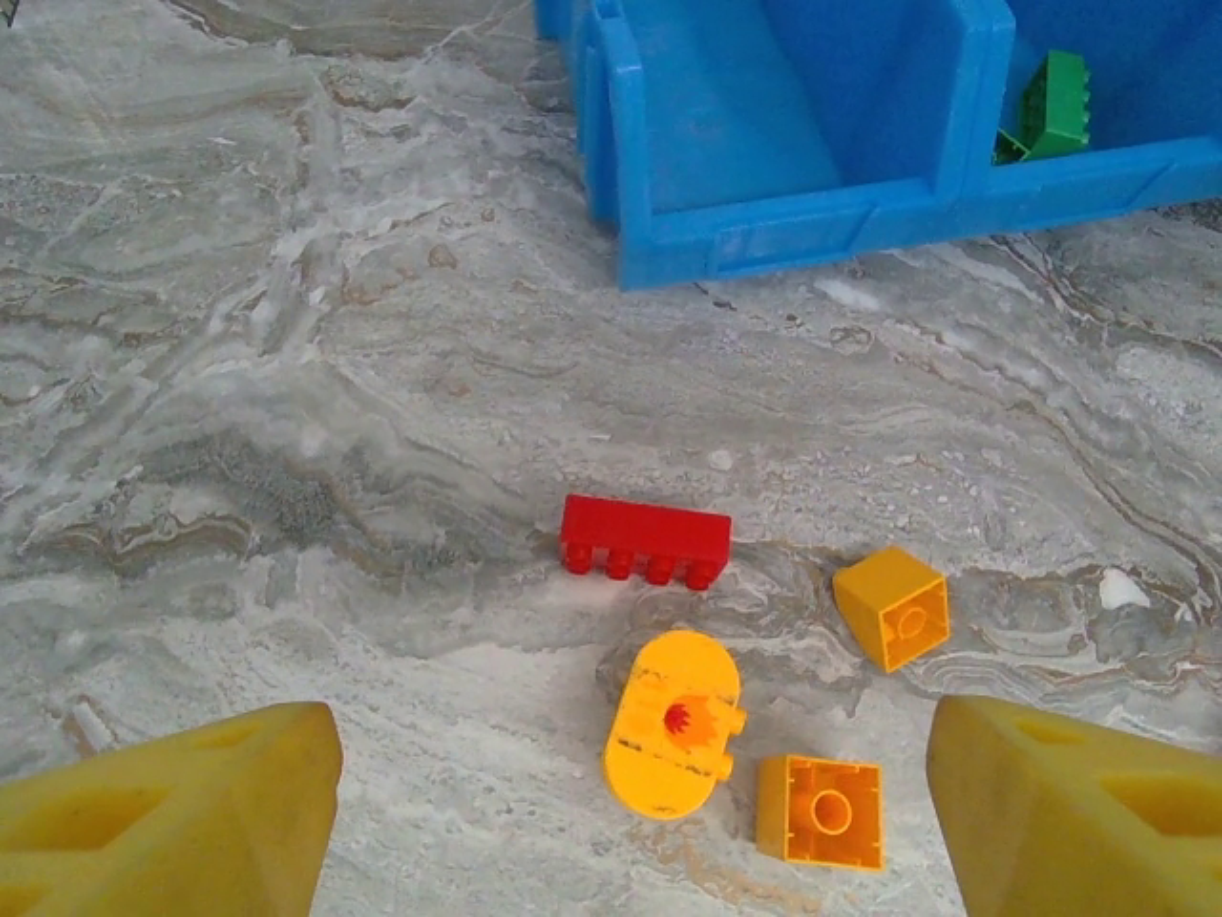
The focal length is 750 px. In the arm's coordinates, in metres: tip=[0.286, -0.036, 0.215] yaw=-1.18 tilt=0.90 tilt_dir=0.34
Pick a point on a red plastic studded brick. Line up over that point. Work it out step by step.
Red plastic studded brick: at (663, 543)
Spot straight below the gripper: (594, 795)
Error right in the picture ≈ 0.023 m
Error up in the picture ≈ 0.086 m
Picture right, in the arm's axes = (cos(yaw), sin(yaw)) = (cos(-1.18), sin(-1.18)) = (0.381, -0.925)
Picture up, in the arm's axes = (-sin(yaw), cos(yaw)) = (0.925, 0.381)
Move = error right × picture right + error up × picture up = 0.023 × (0.381, -0.925) + 0.086 × (0.925, 0.381) = (0.088, 0.011) m
Goal = tip + move = (0.286, -0.036) + (0.088, 0.011) = (0.374, -0.025) m
Length of the move = √(0.088² + 0.011²) = 0.089 m
Lined up to begin with (within 0.02 m)? 0.089 ≥ 0.02, so no
